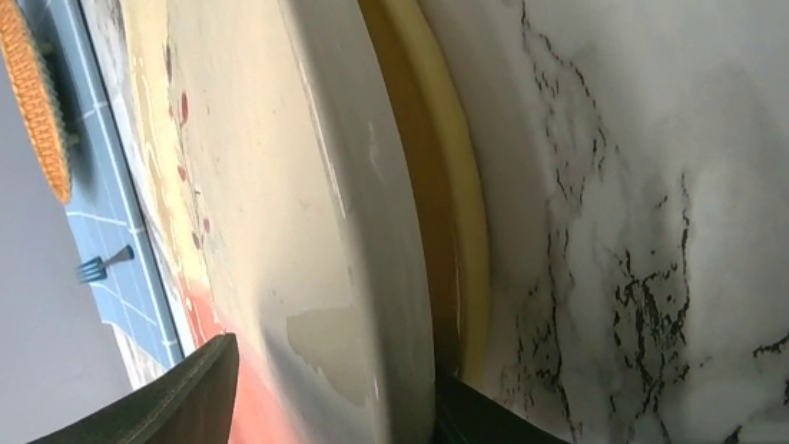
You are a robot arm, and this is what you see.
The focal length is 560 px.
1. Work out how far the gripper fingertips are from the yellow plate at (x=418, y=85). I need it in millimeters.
72 mm
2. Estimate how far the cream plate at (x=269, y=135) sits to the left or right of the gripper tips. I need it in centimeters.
left 1 cm
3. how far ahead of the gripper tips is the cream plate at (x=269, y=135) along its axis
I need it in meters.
0.04 m
